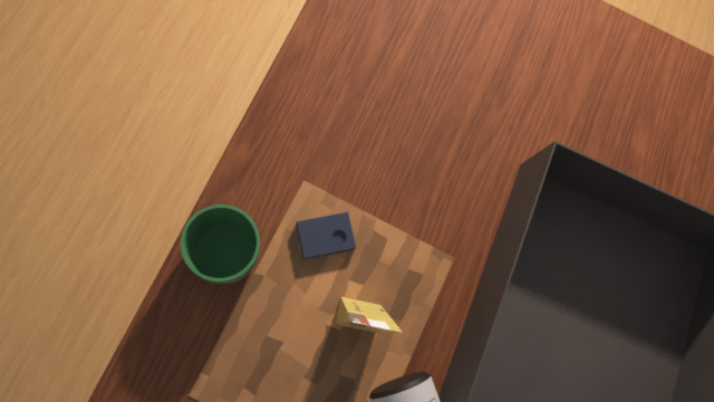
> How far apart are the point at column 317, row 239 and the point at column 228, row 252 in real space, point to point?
Roughly 0.108 meters.
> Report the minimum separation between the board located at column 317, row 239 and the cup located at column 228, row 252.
Roughly 0.050 meters.
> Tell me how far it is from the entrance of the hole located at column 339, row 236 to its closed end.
Roughly 0.005 meters.
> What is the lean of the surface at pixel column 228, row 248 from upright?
Roughly 90°.
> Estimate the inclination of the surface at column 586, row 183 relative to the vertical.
Roughly 0°.
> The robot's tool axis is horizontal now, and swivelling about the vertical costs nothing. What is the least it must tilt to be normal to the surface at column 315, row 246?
Roughly 90°.
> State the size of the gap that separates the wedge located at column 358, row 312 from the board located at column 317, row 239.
Roughly 0.053 meters.
